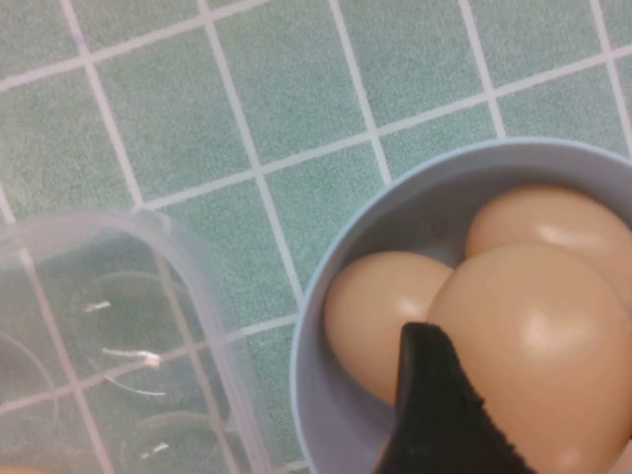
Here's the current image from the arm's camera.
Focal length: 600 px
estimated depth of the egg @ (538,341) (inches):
4.4
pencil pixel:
not in view
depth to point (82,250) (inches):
7.3
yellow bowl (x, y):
yellow bowl not found
